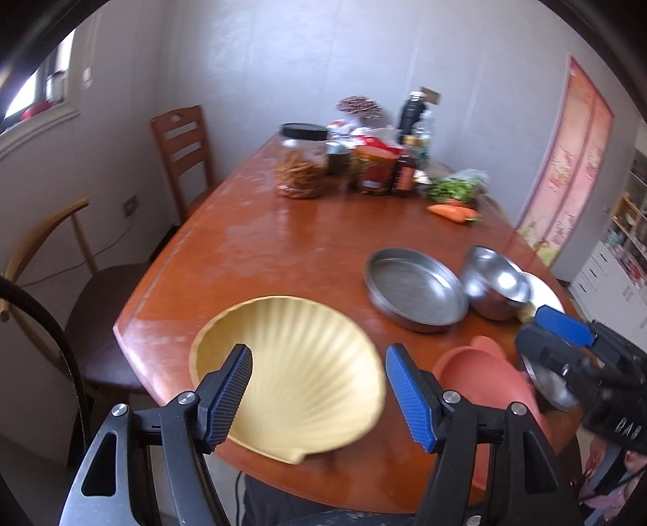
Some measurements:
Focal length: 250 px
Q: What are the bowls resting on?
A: A reddish-brown wooden table
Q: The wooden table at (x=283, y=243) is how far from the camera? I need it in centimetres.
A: 35cm.
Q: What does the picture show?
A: Black gripper jaws with blue tips reach toward a wooden table holding a yellow shell-shaped dish, metal bowls, carrots, jars and bottles.
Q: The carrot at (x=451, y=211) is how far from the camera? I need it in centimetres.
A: 50cm.
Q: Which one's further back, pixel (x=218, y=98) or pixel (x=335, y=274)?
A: Pixel (x=218, y=98).
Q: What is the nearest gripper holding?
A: Nothing; its jaws are open
